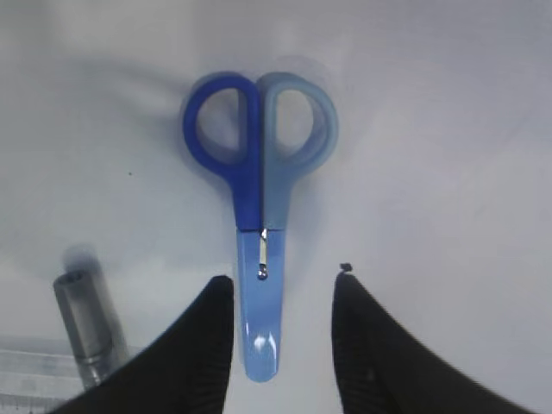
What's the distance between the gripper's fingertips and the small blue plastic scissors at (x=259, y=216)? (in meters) 0.042 meters
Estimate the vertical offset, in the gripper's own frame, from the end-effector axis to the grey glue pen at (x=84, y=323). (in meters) 0.027 meters down
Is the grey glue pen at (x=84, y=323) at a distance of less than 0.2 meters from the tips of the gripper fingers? Yes
